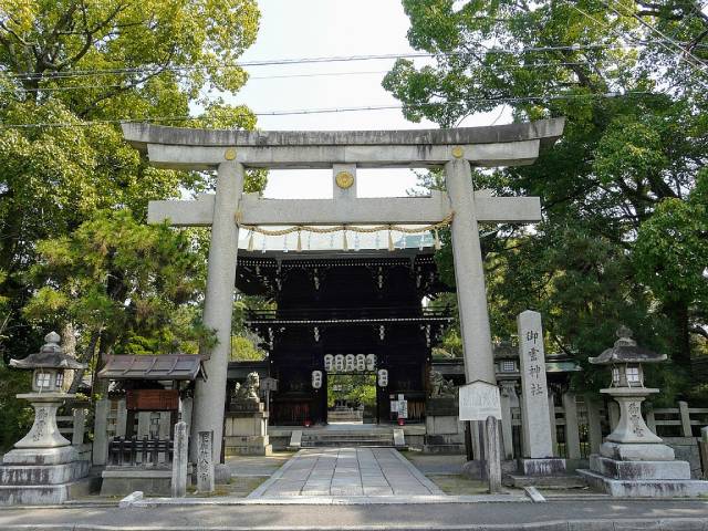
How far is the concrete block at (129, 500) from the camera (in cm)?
779.7
